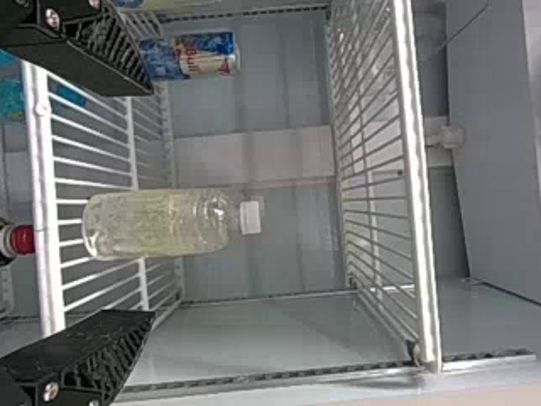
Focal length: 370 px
Operator: The surface at (244, 378) and the surface at (303, 219): how much farther off is the second one? Measure in cm.
Robot: 30.2 cm
Operator: Roughly how far is the surface at (257, 100) from the surface at (303, 219) in the actual scene? Measure in cm.
Robot: 21.5 cm
Operator: what depth is the surface at (17, 381) at
Measure in cm.
Robot: 10.8 cm
Operator: Which object has the greater depth, the surface at (56, 374) or the surface at (173, 269)?
Robot: The surface at (173, 269)
